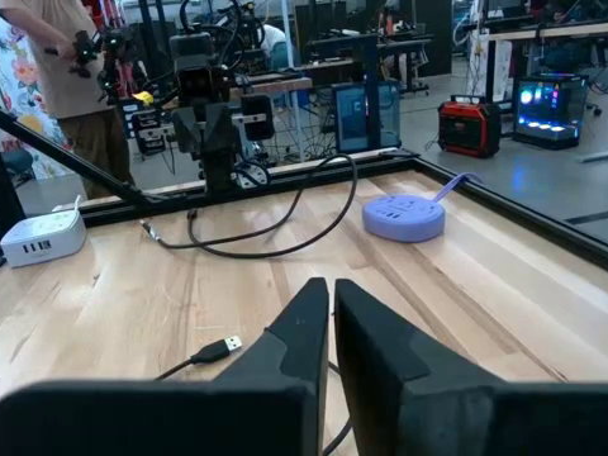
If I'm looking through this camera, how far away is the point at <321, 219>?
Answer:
roughly 24.6 inches
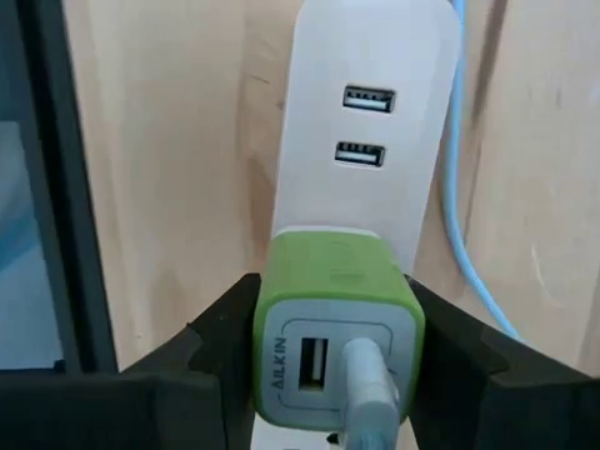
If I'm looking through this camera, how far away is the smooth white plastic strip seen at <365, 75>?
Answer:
roughly 3.7 inches
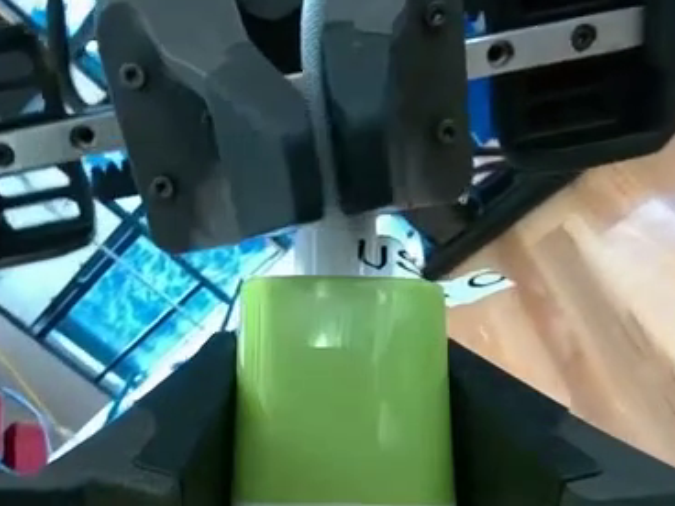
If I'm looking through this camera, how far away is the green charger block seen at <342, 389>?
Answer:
roughly 3.4 inches
